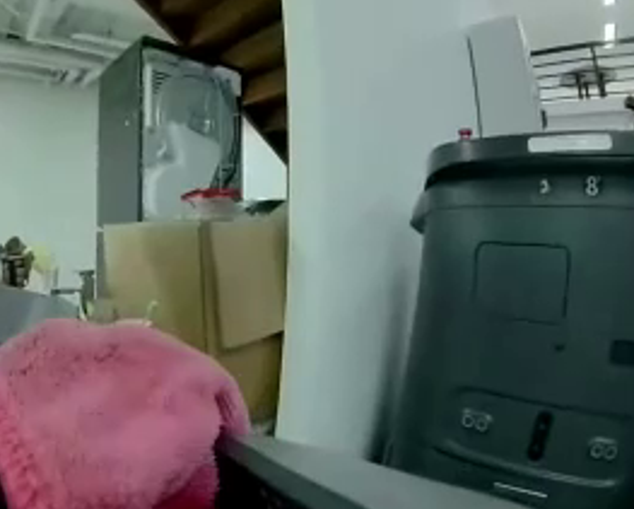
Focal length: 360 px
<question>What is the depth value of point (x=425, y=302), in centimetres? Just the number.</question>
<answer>79.7</answer>
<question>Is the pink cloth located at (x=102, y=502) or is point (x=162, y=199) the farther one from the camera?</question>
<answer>point (x=162, y=199)</answer>
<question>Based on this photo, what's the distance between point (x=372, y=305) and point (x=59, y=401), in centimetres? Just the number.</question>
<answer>92.1</answer>
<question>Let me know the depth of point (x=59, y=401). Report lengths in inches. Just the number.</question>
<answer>2.5</answer>
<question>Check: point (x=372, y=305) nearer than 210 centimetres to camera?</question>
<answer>yep</answer>
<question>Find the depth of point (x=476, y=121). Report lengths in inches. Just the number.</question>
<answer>70.3</answer>
